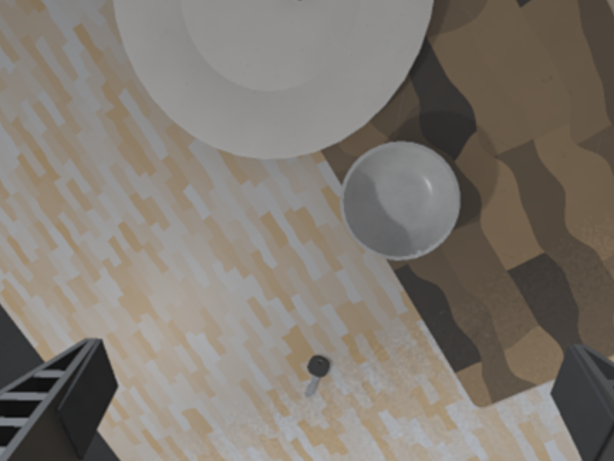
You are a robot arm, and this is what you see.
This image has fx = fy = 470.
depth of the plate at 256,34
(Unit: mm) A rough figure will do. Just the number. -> 399
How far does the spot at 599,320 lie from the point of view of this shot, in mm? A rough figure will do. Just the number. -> 386
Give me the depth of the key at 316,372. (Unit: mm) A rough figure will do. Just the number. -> 450
